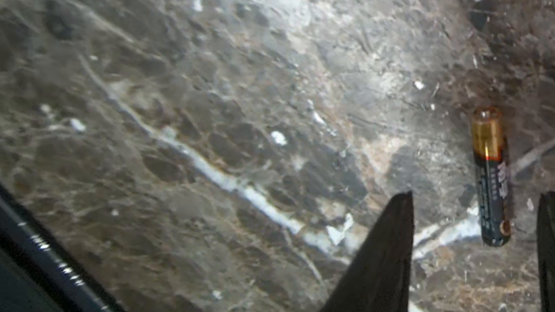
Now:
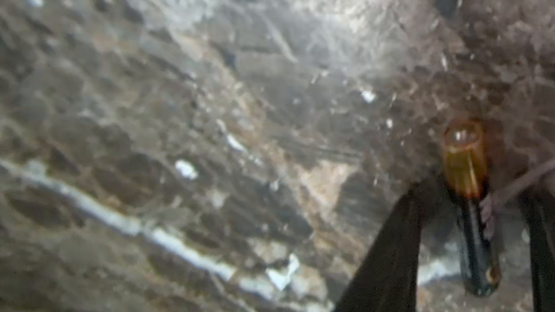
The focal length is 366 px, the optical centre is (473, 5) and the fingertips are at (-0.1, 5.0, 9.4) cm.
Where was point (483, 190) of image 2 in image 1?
[500, 157]
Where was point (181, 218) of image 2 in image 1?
[268, 178]
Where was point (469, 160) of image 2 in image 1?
[491, 130]
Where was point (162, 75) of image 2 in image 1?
[274, 64]
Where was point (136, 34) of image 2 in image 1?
[262, 34]
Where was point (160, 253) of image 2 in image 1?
[247, 208]
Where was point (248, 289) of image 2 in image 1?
[310, 243]
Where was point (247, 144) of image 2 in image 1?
[326, 119]
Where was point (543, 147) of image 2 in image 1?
[544, 130]
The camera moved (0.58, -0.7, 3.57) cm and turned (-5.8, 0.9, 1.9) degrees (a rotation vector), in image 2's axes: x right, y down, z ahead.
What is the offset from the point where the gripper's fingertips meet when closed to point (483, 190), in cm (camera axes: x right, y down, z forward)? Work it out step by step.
Same point in image 1: (500, 157)
Lens distortion: small
Without the rotation = (500, 157) rotated by (5.8, -0.9, -1.9) degrees = (498, 114)
Shift in y = 114 − 190 = -76 px
Pixels from centre = 114 − 5 = 109 px
Depth = (focal length × move down − pixels from centre × move ahead) / shift = (366 × (-0.7) − 109 × 3.57) / (-76) = (-256.2 − 389.13) / (-76) = -645.33 / (-76) = 8.5 cm
Right of the camera ≈ 0.2 cm
Down from the camera ≈ 4.0 cm
Offset = (right, down, depth) − fingertips = (0.2, 4.0, 8.5) − (-0.1, 5.0, 9.4) = (0.3, -1.0, -0.9) cm
Between the fingers? maybe
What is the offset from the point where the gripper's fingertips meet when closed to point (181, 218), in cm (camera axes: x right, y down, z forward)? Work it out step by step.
Same point in image 1: (268, 178)
Lens distortion: small
Without the rotation = (268, 178) rotated by (5.8, -0.9, -1.9) degrees = (274, 142)
Shift in x = 274 − 181 = 93 px
Pixels from centre = 274 − 473 = -199 px
Depth = (focal length × move right − pixels from centre × move ahead) / shift = (366 × 0.58 − (-199) × 3.57) / 93 = (212.28 − (-710.43)) / 93 = 922.71 / 93 = 9.9 cm
Right of the camera ≈ -7.9 cm
Down from the camera ≈ 5.4 cm
Offset = (right, down, depth) − fingertips = (-7.9, 5.4, 9.9) − (-0.1, 5.0, 9.4) = (-7.8, 0.4, 0.5) cm
Between the fingers? no
